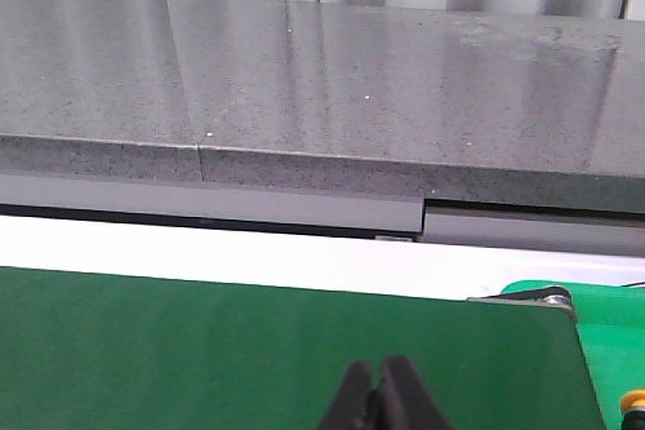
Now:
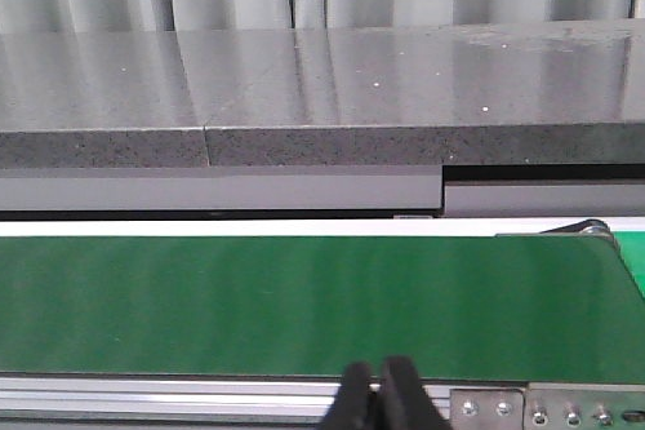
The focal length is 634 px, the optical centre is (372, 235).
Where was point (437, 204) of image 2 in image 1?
[417, 229]
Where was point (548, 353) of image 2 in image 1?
out of view
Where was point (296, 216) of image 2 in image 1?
[282, 229]
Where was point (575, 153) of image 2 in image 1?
[549, 197]
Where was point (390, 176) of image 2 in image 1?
[374, 201]
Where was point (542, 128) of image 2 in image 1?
[520, 173]
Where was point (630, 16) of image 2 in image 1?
[621, 14]
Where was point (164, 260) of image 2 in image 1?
[162, 307]
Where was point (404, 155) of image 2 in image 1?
[389, 186]
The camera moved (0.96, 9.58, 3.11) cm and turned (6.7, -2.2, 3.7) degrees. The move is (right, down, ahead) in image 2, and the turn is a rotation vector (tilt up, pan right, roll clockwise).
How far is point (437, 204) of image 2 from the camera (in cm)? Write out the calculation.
Same point in image 1: (417, 229)
Lens distortion: small
Corrected for the turn = (417, 229) rotated by (-6.7, 2.2, -3.7) degrees = (444, 300)
Disparity in y = 300 - 204 = 96 px
Pixels from centre = 300 - 235 = 65 px
Depth = (focal length · move down - pixels from centre · move ahead) / disparity = (634 · 9.58 - 65 · 3.11) / 96 = (6073.72 - 202.15) / 96 = 5871.57 / 96 = 61.2 cm
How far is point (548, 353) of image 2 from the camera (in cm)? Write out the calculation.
Same point in image 1: out of view, so can't triangulate
Depth by eye ≈ 31.0 cm
